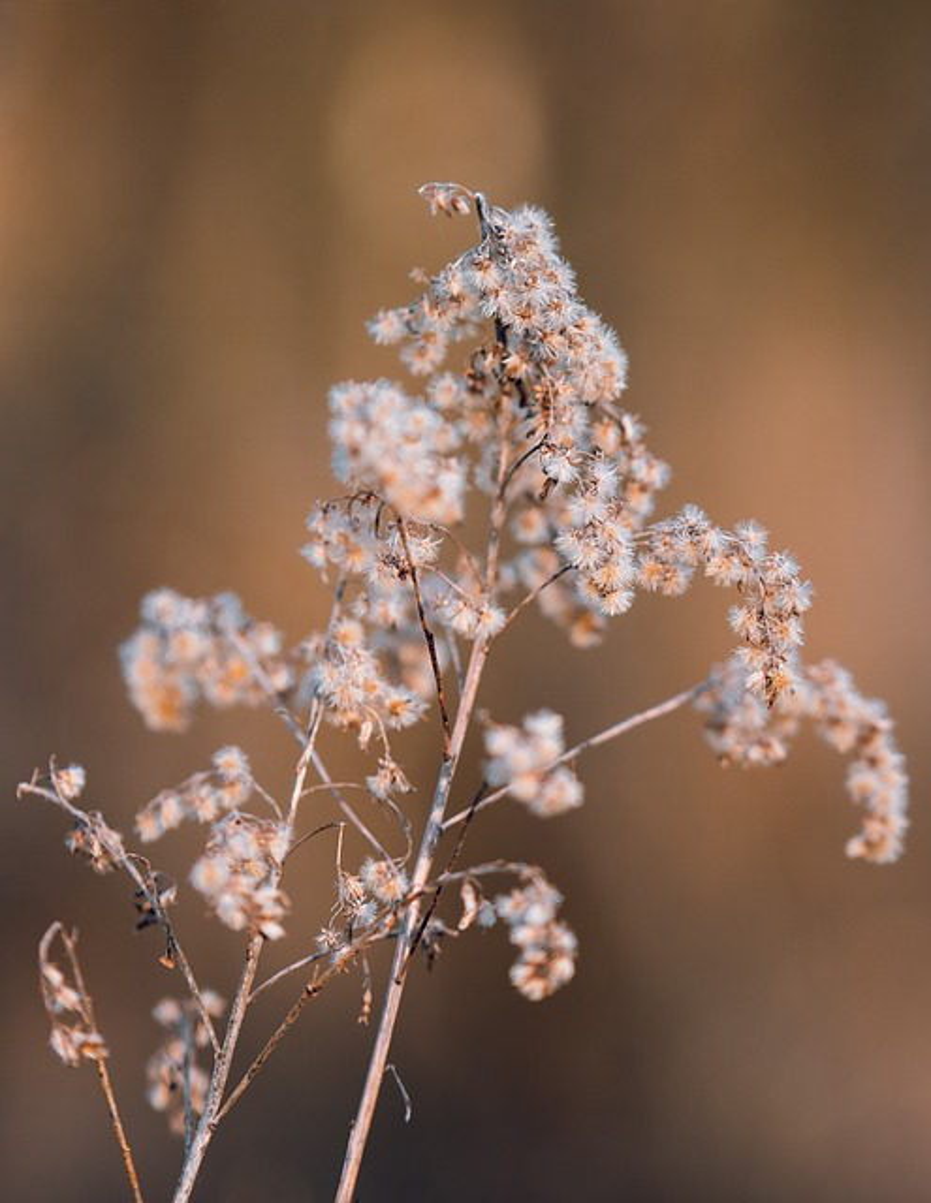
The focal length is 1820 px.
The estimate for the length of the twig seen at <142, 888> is 5.1 cm.
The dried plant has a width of 12.3 cm.
